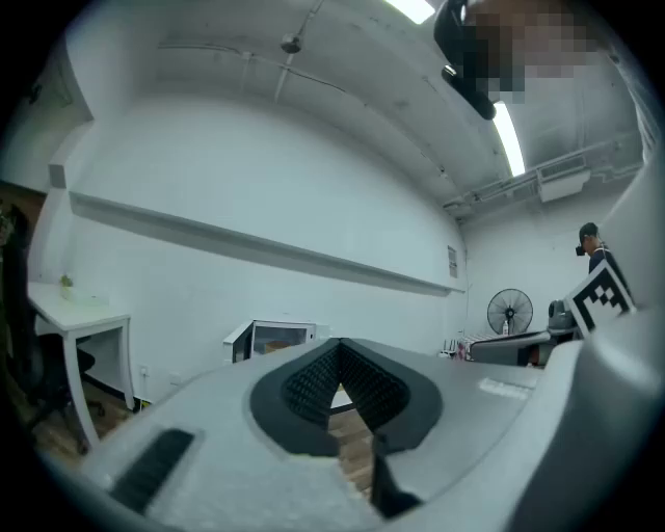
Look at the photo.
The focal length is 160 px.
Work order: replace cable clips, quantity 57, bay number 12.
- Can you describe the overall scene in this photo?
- This is a fisheye view of a room with plain white walls, bright strip lights and pipes along the ceiling. A desk and a dark chair are on the left, while a standing fan and a person in a dark cap are further back on the right. Part of a gripper with dark textured fingers fills the bottom of the view.
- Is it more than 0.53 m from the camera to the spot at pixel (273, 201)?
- yes
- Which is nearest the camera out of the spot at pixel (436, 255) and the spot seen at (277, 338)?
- the spot seen at (277, 338)
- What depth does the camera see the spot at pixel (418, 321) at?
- approximately 1.99 m
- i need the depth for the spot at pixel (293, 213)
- approximately 1.19 m
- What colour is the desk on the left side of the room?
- The desk on the left is white.
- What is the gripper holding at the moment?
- Nothing, it's empty.
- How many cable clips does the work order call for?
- 57 cable clips
